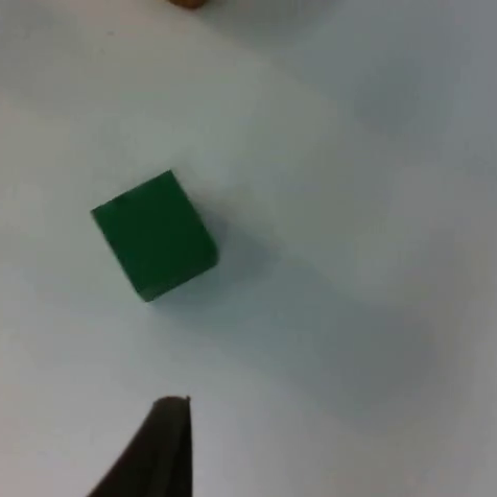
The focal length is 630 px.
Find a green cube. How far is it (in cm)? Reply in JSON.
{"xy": [154, 230], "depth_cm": 33.2}
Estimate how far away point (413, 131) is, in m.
0.396
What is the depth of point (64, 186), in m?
0.384
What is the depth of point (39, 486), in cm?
35.4
